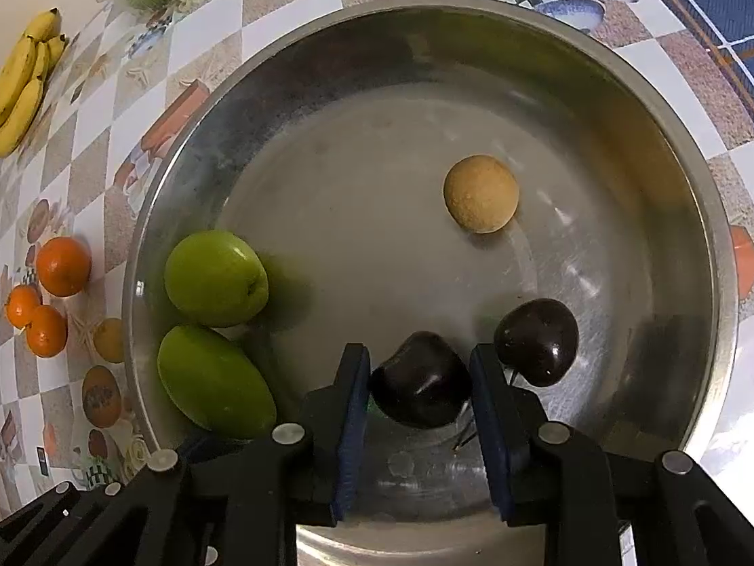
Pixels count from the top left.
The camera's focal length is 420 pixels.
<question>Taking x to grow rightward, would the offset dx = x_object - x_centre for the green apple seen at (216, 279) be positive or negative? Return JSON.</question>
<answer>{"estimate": "negative"}</answer>
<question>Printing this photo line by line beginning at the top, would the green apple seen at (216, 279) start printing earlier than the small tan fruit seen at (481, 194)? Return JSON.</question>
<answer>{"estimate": "no"}</answer>
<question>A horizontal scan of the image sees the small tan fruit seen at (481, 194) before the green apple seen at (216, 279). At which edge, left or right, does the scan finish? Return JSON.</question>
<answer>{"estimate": "left"}</answer>
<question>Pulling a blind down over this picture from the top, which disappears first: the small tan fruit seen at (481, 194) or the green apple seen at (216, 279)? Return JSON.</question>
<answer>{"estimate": "the small tan fruit"}</answer>
